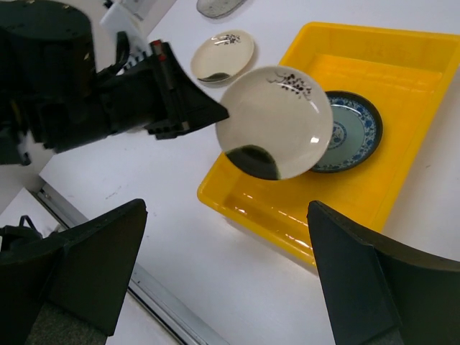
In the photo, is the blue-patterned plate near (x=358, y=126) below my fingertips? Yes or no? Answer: No.
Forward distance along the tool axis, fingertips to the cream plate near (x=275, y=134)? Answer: Ignoring sideways offset, the cream plate near (x=275, y=134) is ahead of the fingertips along the tool axis by 19.9 centimeters.
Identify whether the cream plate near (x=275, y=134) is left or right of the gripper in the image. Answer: Aligning the TCP with the cream plate near (x=275, y=134) requires a shift to the right.
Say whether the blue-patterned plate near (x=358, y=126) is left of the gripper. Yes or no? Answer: No.
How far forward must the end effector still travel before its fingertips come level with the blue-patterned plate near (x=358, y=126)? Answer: Depth-wise, along the approach, the blue-patterned plate near (x=358, y=126) lies in front of the fingers by 25.3 centimeters.
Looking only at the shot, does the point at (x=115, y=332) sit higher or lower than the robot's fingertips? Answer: The point at (x=115, y=332) is lower in the shot.
